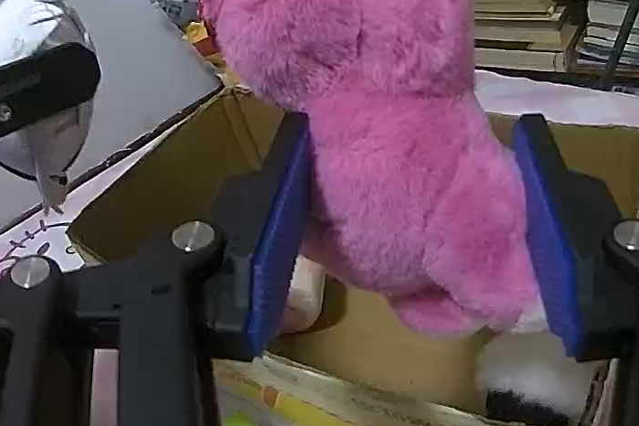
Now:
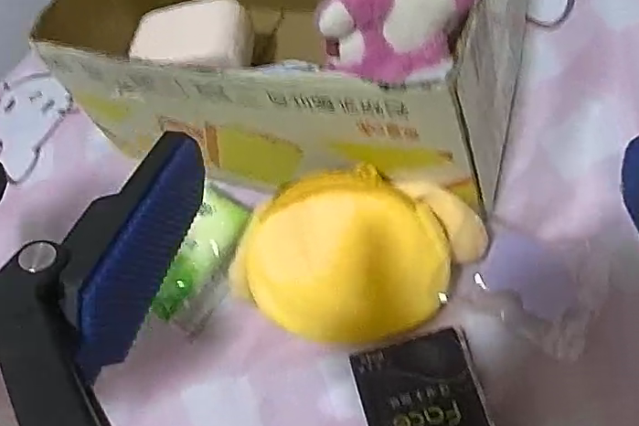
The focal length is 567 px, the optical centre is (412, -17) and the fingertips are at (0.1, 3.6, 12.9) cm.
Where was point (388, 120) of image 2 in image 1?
out of view
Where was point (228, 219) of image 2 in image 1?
out of view
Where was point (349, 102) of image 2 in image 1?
out of view
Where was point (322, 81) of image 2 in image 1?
[425, 410]
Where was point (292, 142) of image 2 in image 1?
out of view
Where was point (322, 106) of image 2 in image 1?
[417, 423]
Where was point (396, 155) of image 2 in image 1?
out of view
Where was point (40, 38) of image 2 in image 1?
[77, 237]
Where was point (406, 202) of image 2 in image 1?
out of view
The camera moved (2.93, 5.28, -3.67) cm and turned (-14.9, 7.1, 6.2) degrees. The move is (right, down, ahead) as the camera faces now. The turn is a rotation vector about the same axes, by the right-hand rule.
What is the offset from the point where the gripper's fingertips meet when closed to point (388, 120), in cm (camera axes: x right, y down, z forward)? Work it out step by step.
In image 1: out of view, so can't triangulate
Depth ~ 20.1 cm
Right of the camera ~ -0.9 cm
Down from the camera ~ 5.0 cm
From the fingertips = (right, down, depth) - fingertips = (-0.9, 5.0, 20.1) - (0.1, 3.6, 12.9) = (-1.0, 1.4, 7.2) cm
If I closed now, would that point be between the fingertips? no
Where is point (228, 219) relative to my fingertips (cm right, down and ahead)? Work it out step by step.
In image 1: out of view, so can't triangulate
Depth ~ 25.3 cm
Right of the camera ~ -9.1 cm
Down from the camera ~ 11.7 cm
From the fingertips = (right, down, depth) - fingertips = (-9.1, 11.7, 25.3) - (0.1, 3.6, 12.9) = (-9.2, 8.1, 12.4) cm
If I closed now, would that point be between the fingertips? no
